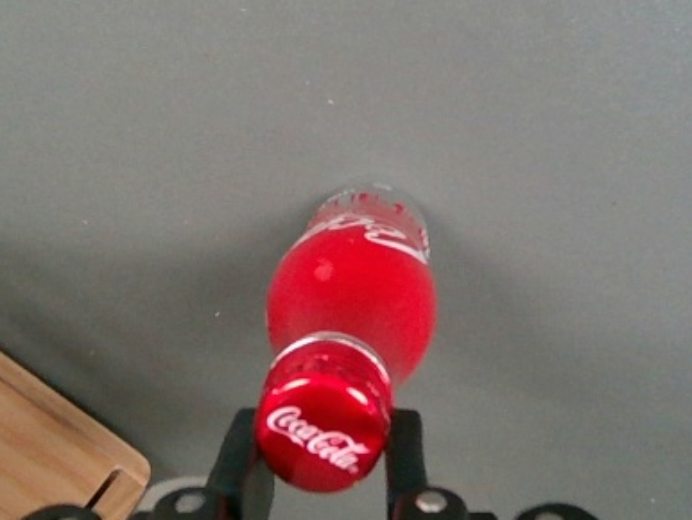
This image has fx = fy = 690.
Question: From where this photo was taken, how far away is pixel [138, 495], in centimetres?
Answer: About 32.5 cm

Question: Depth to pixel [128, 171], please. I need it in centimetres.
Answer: About 31.8 cm

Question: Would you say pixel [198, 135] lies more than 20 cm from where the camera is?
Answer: Yes

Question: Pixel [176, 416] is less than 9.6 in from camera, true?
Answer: No

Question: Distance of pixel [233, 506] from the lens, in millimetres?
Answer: About 124 mm

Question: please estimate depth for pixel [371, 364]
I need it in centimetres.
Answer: About 15.2 cm

